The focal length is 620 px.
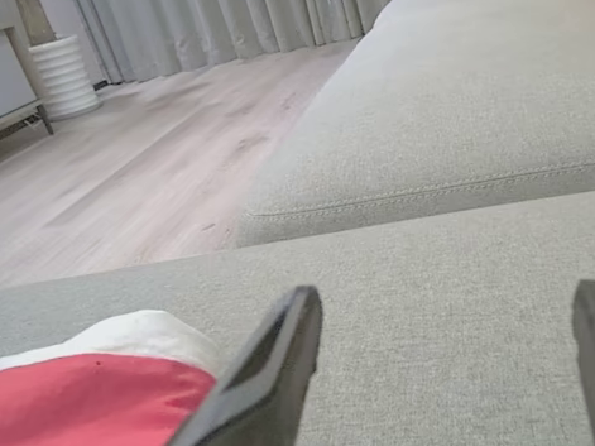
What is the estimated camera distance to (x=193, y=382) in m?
0.260

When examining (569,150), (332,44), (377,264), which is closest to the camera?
(377,264)

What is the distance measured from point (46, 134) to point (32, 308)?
9.692ft

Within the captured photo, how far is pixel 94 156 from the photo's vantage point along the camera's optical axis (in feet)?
8.474

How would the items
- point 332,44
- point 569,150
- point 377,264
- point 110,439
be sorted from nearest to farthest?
1. point 110,439
2. point 377,264
3. point 569,150
4. point 332,44

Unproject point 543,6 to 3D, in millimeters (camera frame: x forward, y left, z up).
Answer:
(1110, -454, 406)

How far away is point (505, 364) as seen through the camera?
9.76 inches

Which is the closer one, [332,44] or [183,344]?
[183,344]

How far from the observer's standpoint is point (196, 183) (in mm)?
1920

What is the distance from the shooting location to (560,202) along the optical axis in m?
0.395

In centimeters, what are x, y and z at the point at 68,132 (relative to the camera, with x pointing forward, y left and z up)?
(314.1, 101.1, 40.9)

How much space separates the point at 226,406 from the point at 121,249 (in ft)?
5.153

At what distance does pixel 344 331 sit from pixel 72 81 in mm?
3373

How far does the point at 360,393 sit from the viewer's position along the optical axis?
26.0cm

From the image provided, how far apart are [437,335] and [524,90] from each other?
458 millimetres

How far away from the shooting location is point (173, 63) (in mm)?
4045

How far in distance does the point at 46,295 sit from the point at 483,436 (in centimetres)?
36.1

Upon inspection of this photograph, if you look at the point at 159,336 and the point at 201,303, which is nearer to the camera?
the point at 159,336

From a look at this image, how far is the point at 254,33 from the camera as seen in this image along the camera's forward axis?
12.615ft

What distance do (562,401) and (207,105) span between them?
2.819 m

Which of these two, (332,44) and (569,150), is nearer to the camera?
(569,150)

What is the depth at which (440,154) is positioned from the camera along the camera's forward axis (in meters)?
0.596

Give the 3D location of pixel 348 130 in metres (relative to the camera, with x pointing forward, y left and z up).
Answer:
(0.708, -0.058, 0.103)
